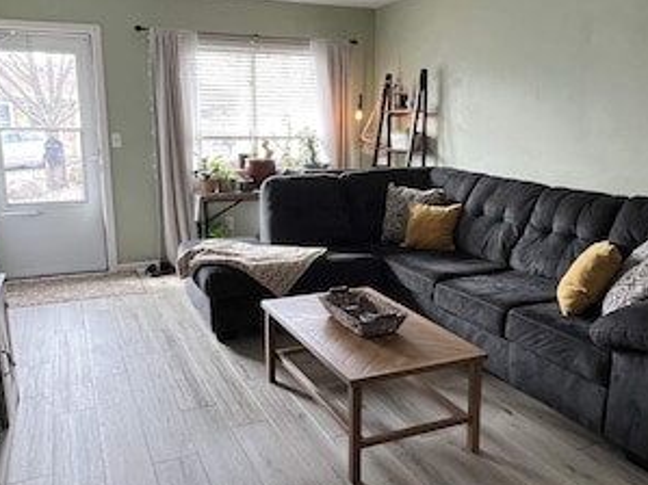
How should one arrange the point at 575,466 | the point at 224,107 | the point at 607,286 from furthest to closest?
the point at 224,107 → the point at 607,286 → the point at 575,466

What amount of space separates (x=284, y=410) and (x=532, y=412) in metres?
1.14

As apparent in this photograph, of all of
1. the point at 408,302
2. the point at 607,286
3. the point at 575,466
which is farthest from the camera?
the point at 408,302

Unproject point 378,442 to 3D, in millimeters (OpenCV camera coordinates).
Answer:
(205, 738, 2256)

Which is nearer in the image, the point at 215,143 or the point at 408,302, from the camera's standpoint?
the point at 408,302

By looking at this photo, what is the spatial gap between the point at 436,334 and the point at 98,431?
1.52m

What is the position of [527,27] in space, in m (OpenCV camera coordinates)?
(1.39, -1.46, 4.09)

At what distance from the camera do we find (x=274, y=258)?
386 cm

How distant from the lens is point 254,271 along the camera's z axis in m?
3.71

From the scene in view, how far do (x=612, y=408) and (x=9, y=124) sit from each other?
15.9 feet

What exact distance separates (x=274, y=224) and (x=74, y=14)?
97.6 inches

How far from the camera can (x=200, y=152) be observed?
222 inches

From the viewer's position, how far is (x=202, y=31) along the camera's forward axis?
540cm

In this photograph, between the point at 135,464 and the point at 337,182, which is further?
the point at 337,182

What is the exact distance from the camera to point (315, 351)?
2474 millimetres

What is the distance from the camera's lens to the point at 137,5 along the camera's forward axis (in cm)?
518

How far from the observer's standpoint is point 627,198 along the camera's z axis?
3.26 m

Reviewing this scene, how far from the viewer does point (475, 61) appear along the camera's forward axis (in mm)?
4644

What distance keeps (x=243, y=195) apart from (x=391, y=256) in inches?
68.6

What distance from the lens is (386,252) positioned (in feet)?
13.5

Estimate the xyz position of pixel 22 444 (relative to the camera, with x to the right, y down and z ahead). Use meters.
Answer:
(-1.24, 0.84, 2.60)

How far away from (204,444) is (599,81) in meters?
2.95

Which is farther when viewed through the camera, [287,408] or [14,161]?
[14,161]
